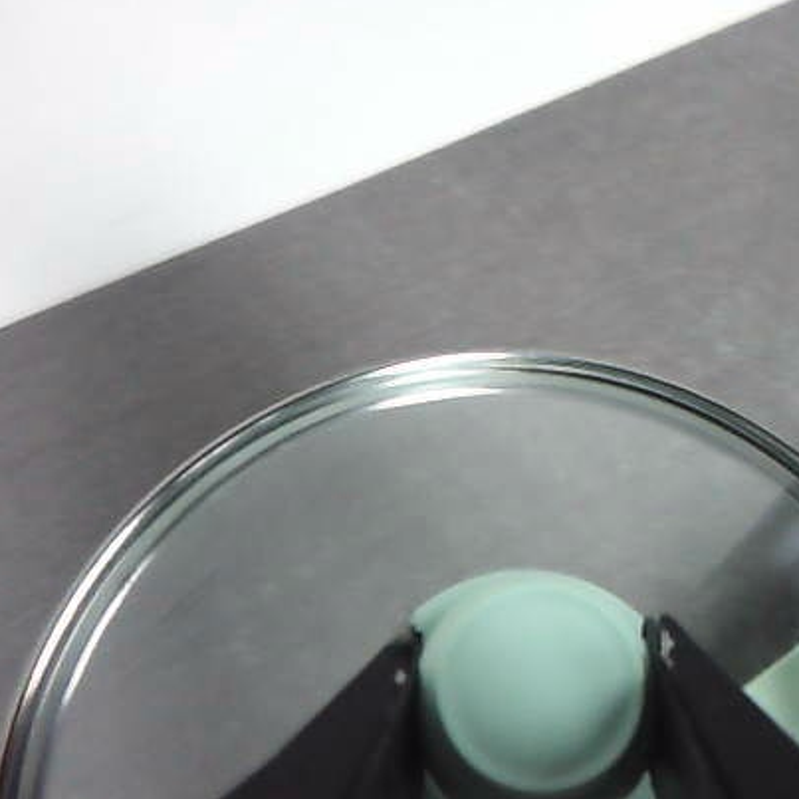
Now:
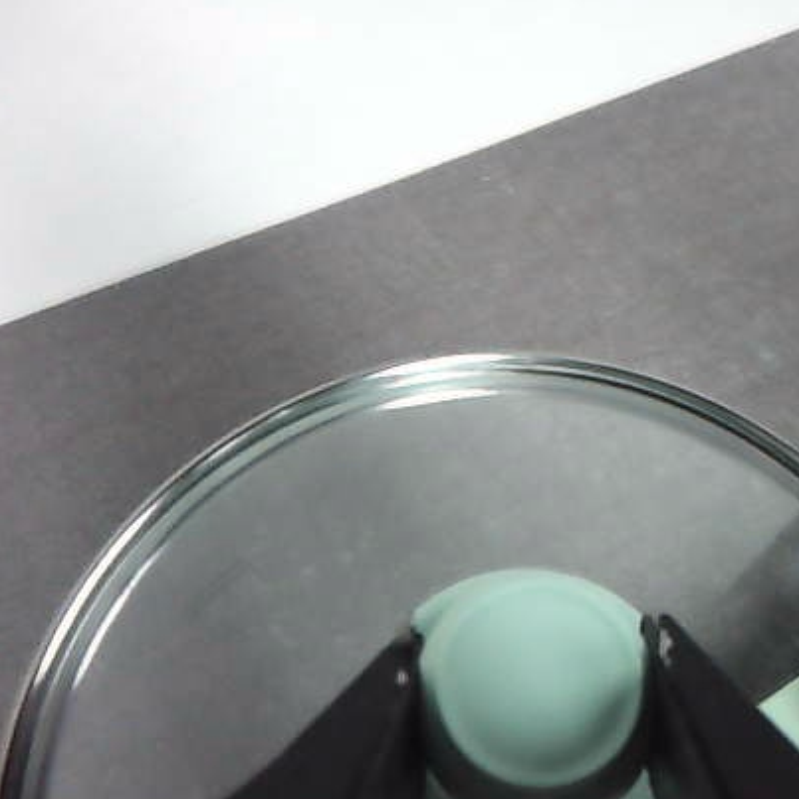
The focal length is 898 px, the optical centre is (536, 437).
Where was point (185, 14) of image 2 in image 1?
[111, 27]
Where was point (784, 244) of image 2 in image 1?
[739, 236]
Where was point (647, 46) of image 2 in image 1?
[594, 41]
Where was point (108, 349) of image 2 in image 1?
[53, 371]
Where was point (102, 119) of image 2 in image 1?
[32, 137]
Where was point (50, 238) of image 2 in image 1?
out of view
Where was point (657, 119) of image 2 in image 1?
[608, 115]
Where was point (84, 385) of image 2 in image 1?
[29, 409]
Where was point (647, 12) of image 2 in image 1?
[592, 7]
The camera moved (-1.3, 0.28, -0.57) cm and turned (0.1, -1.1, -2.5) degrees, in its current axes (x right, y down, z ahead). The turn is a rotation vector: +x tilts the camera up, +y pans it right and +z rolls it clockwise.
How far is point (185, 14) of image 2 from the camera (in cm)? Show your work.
Match in image 1: (111, 27)
Lens distortion: small
With the camera's turn undone = (111, 27) rotated by (-0.1, 1.1, 2.5) degrees = (150, 15)
Disparity in x = 150 − 185 = -35 px
Pixels from centre = 150 − 536 = -386 px
Depth = (focal length × move right − pixels from centre × move ahead) ÷ disparity = (898 × (-1.3) − (-386) × (-0.57)) ÷ (-35) = (-1167.4 − 220.02) ÷ (-35) = -1387.42 ÷ (-35) = 39.6 cm
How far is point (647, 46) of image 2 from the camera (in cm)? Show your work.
Match in image 1: (594, 41)
Lens distortion: small
With the camera's turn undone = (594, 41) rotated by (-0.1, 1.1, 2.5) degrees = (628, 46)
Disparity in x = 628 − 647 = -19 px
Pixels from centre = 628 − 536 = 92 px
Depth = (focal length × move right − pixels from centre × move ahead) ÷ disparity = (898 × (-1.3) − 92 × (-0.57)) ÷ (-19) = (-1167.4 − (-52.44)) ÷ (-19) = -1114.96 ÷ (-19) = 58.7 cm
